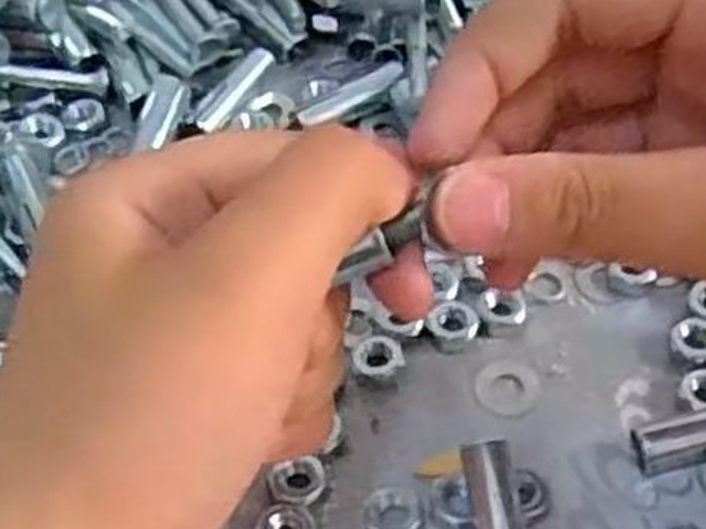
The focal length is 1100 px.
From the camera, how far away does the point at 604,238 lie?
190 mm

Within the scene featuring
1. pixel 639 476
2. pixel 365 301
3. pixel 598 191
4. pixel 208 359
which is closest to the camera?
pixel 208 359

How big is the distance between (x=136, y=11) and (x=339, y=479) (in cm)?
17.7

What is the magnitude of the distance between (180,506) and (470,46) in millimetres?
96

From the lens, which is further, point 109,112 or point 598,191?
point 109,112

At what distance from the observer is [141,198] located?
19.5 centimetres

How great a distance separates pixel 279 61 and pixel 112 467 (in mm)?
214

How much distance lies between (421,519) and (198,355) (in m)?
0.107

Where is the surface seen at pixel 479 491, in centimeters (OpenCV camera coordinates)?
(2.9, 5.1, 24.6)

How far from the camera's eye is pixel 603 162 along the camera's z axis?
190 mm

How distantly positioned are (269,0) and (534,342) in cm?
15.2

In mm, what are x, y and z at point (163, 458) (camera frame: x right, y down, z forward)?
(-29, 29, 168)

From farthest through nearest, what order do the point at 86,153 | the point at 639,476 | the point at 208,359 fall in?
the point at 86,153 > the point at 639,476 > the point at 208,359

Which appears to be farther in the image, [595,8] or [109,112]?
[109,112]

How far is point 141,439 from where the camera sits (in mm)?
167

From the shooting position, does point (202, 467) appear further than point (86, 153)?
No

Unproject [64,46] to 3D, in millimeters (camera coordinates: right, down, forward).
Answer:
(-89, -68, 350)

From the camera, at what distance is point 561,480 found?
0.860ft

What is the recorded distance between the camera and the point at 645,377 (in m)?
0.280

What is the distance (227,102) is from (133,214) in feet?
0.513

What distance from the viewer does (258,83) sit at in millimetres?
355

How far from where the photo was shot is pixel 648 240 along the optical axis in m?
0.188

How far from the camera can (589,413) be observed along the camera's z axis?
0.898ft
